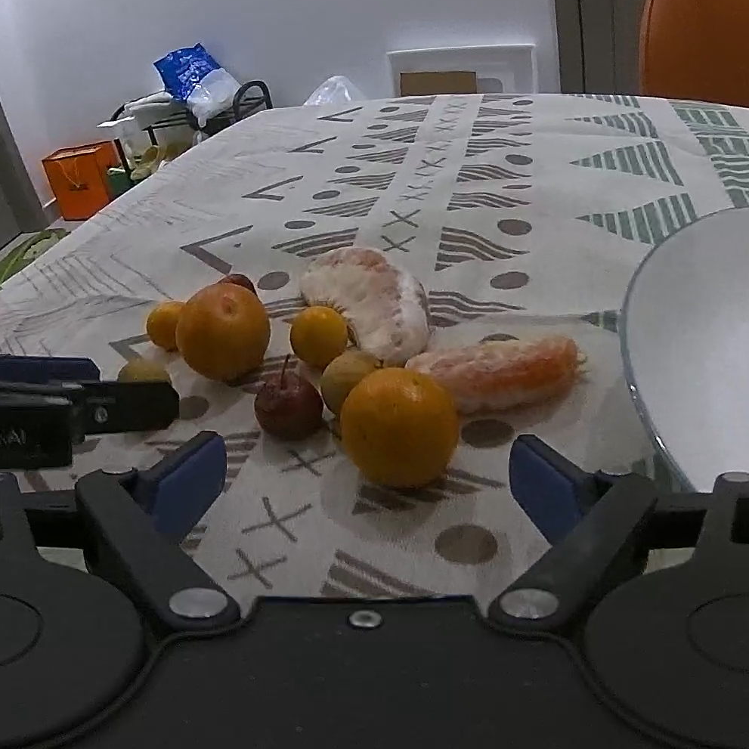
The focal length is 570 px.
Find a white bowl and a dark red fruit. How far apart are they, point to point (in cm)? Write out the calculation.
White bowl: pixel (728, 352), depth ~ 18.9 cm
Dark red fruit: pixel (288, 405), depth ~ 20.3 cm
Difference in the image plane ~ 17.3 cm
Depth difference = 20.3 - 18.9 = 1.4 cm
Distance = sqrt(difference in the image plane**2 + depth difference**2) = sqrt(17.3**2 + 1.4**2) = 17.4 cm
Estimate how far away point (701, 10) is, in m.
0.549
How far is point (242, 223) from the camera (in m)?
0.354
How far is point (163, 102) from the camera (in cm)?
186.9
